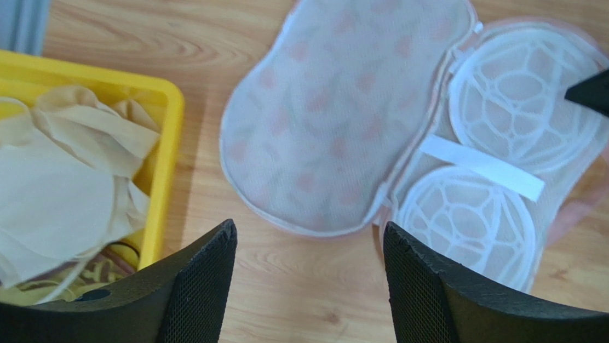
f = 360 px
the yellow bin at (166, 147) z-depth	12 inches
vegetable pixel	no vegetable in this image
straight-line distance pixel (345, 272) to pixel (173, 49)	12 inches
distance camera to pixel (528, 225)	15 inches
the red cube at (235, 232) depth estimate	can't see any red cube
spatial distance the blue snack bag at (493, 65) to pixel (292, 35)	no blue snack bag in this image
